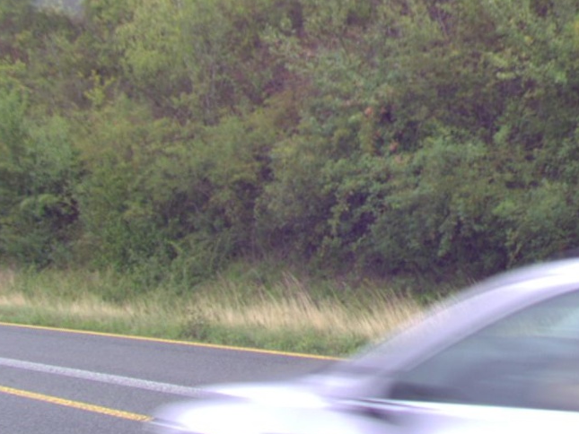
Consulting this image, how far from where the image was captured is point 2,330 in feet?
54.3

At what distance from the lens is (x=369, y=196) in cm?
1599

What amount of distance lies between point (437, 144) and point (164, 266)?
25.7ft

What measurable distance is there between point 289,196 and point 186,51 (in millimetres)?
9365

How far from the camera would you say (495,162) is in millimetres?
16274

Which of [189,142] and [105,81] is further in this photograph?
[105,81]

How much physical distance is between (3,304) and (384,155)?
30.9 feet

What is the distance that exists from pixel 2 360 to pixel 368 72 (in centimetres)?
976

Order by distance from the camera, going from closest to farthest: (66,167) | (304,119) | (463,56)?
1. (463,56)
2. (304,119)
3. (66,167)

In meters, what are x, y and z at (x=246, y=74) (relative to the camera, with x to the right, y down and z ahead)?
(-1.10, -3.65, 23.84)

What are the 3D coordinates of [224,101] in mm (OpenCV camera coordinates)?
(-1650, -2939, 23865)

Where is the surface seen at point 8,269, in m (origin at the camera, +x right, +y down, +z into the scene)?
(-7.76, 1.43, 25.60)

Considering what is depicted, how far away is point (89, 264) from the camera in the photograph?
23158 mm

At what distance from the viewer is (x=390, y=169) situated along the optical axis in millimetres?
14187

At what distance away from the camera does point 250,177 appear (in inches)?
729

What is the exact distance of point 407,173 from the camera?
14.7 metres

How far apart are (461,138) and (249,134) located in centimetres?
636

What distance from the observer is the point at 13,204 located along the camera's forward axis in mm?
25362

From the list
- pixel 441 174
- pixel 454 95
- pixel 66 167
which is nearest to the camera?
pixel 441 174

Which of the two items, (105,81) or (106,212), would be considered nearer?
(106,212)

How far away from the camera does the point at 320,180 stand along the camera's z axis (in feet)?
52.8

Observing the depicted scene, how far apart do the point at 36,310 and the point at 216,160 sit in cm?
476

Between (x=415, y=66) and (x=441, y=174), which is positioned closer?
(x=441, y=174)
